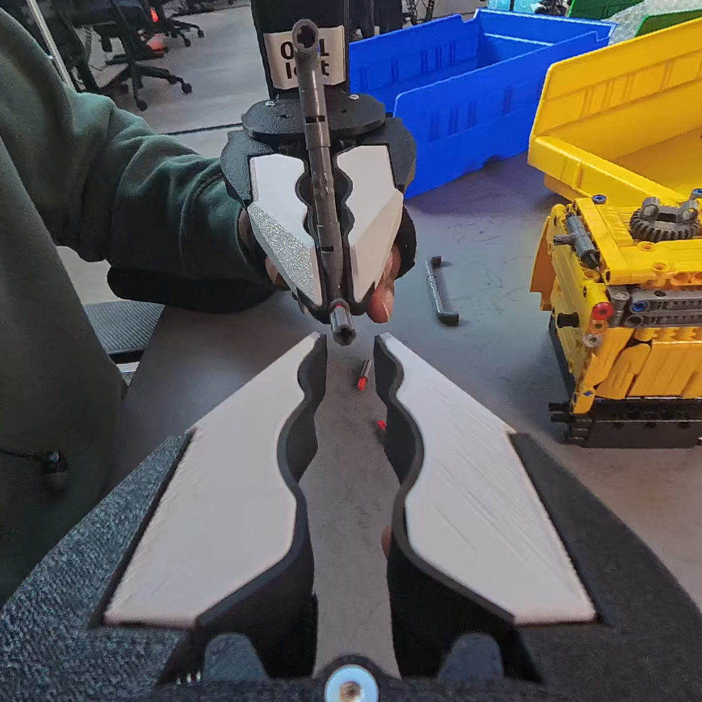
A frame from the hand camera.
Of the counter near [496, 247] and the point at [420, 446], which one is farther from the camera? Reply in plain English.
It's the counter near [496, 247].
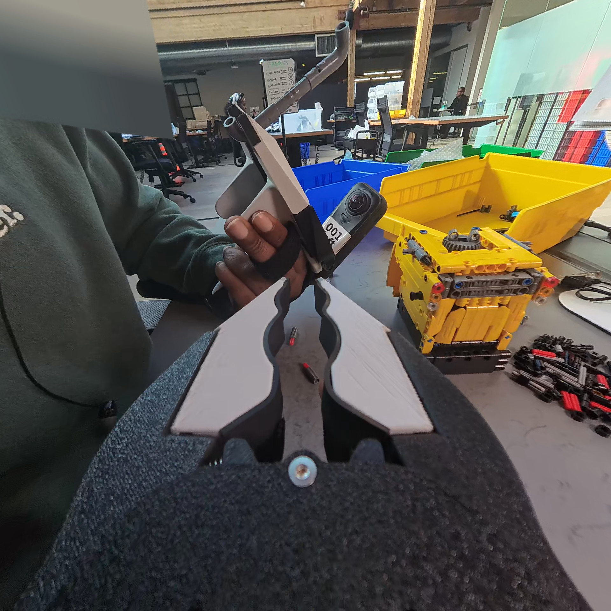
Of the yellow brick-built vehicle near [463, 291] and the grey pipe near [307, 79], which one is farther from the camera? Reply in plain English.
It's the yellow brick-built vehicle.
